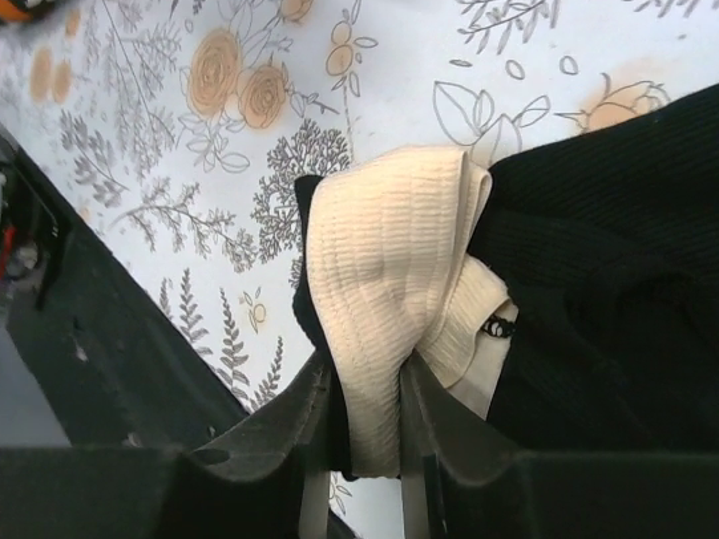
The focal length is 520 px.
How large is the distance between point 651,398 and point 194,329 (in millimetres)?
191

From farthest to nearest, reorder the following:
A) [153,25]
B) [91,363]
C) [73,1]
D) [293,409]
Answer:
1. [73,1]
2. [91,363]
3. [153,25]
4. [293,409]

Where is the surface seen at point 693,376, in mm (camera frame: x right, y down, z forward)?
(71, 23, 107)

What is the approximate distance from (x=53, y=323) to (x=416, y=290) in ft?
1.02

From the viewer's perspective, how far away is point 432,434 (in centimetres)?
8.5

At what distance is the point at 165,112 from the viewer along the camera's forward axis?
271 mm

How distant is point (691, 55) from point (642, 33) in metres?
0.01

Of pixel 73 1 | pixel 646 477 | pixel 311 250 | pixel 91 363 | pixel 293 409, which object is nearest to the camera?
pixel 646 477

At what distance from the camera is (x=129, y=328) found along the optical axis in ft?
0.92

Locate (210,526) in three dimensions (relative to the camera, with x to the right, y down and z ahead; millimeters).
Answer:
(-14, 24, 48)

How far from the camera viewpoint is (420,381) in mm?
113

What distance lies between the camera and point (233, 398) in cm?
22.1

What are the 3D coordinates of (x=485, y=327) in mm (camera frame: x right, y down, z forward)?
(32, 15, 130)

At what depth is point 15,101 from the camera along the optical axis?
414mm

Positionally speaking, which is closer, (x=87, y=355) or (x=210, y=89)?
(x=210, y=89)

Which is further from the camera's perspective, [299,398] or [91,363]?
[91,363]

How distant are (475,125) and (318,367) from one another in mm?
87

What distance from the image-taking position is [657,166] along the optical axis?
4.37 inches

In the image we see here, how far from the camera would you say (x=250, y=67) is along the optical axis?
229mm

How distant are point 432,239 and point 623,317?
0.152ft

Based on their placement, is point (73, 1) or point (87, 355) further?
point (73, 1)

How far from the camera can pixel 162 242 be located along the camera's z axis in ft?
0.86

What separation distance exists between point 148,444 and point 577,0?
0.26 meters
